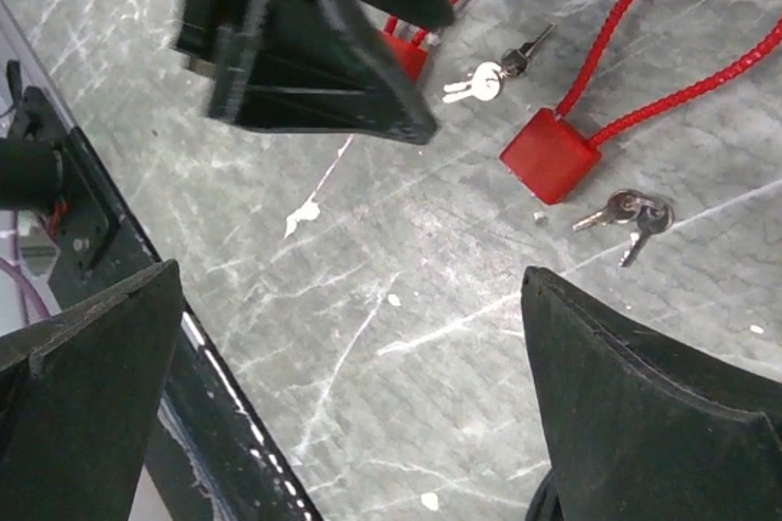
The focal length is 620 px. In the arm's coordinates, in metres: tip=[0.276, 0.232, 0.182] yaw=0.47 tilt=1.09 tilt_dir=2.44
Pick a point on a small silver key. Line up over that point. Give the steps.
Small silver key: pixel (655, 217)
Spot straight below the gripper: (583, 265)
Offset right in the picture ≈ 0.031 m
Offset up in the picture ≈ 0.021 m
Picture right, in the arm's axes = (cos(yaw), sin(yaw)) = (cos(0.47), sin(0.47)) = (0.892, 0.453)
Picture up, in the arm's axes = (-sin(yaw), cos(yaw)) = (-0.453, 0.892)
Move = offset right * picture right + offset up * picture up = 0.031 * (0.892, 0.453) + 0.021 * (-0.453, 0.892) = (0.018, 0.033) m
Goal = tip + move = (0.276, 0.232) + (0.018, 0.033) = (0.294, 0.265) m
Distance to move = sqrt(0.018^2 + 0.033^2) = 0.038 m
Lined up to begin with (within 0.02 m)? 0.038 >= 0.02, so no
